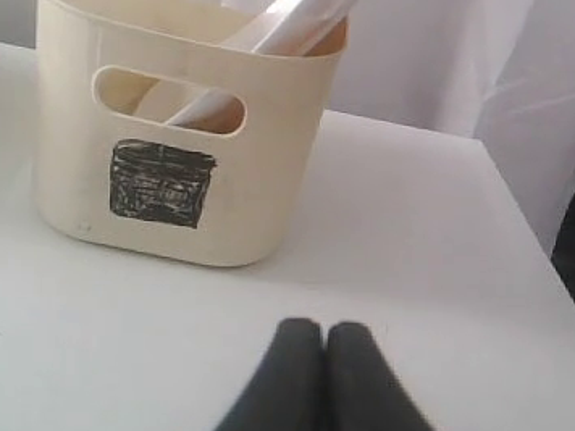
Please report the distance between the lens and the point at column 267, row 330. Tell me briefly.
Answer: The point at column 267, row 330 sits about 444mm away.
Depth-wise, the point at column 564, row 341 or the point at column 503, row 58: which comes first? Tell me briefly.
Answer: That's the point at column 564, row 341.
The point at column 259, row 146 is less than 200mm from camera, true?
Answer: Nope
Tell me how far into the scene the point at column 18, row 141 sits, measured from the camera. Tell me briefly.
Answer: Roughly 562mm from the viewpoint.
Say which is nearer to the lens: the point at column 493, row 267 or the point at column 44, row 230. Tell me briefly.
Answer: The point at column 44, row 230 sits closer.
